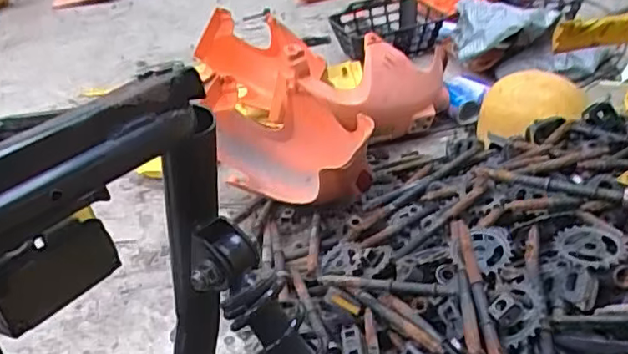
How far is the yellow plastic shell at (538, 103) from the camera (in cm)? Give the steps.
Edge pixels: (476, 134), (587, 97)
Real size ≈ 25.9 cm
Size in the image = √((587 - 476)² + (134 - 97)²) = 117 px
Focal length ≈ 620 px
Depth = focal length × real size / size in the image = 620 × 25.9 / 117 = 137.2 cm
